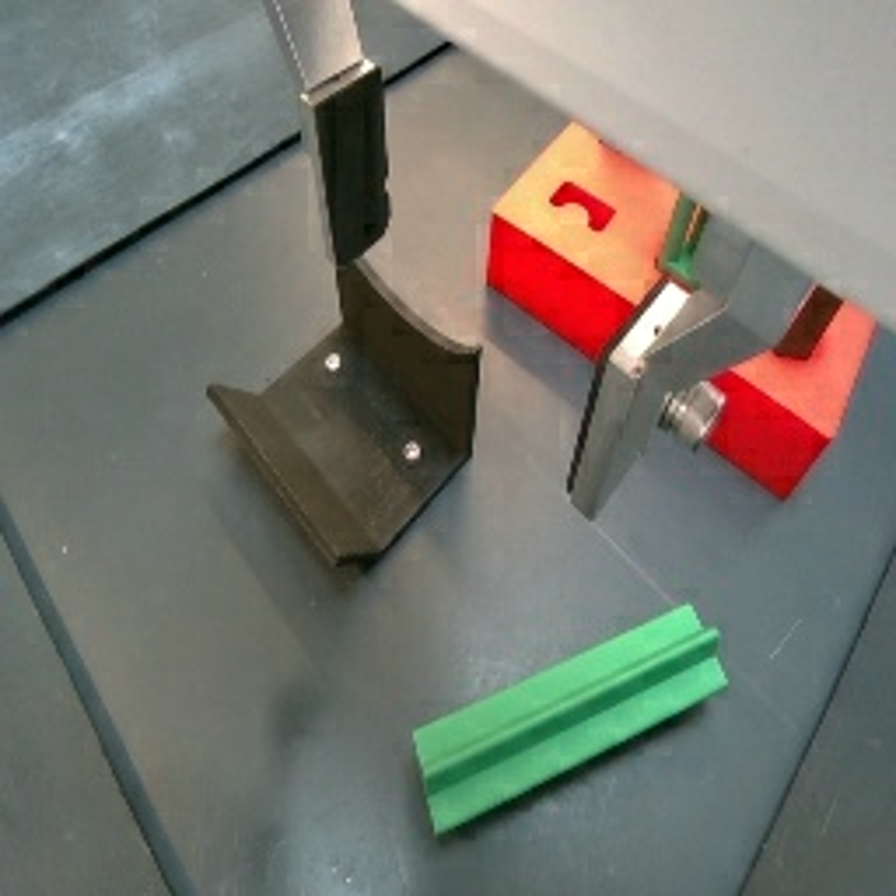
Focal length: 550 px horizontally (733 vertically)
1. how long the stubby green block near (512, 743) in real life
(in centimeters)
14.8
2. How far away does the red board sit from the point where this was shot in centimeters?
36.1
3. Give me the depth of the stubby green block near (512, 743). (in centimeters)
24.4
